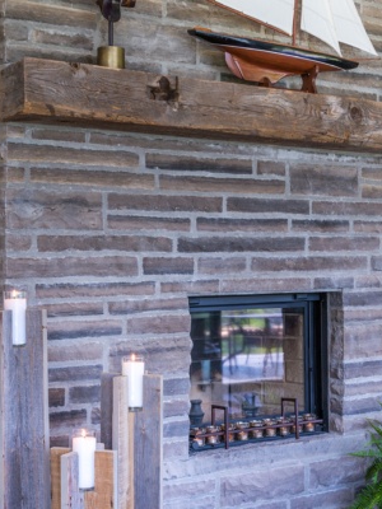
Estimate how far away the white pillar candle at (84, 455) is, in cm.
266.8
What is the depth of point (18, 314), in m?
2.896
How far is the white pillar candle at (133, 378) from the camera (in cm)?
293.4
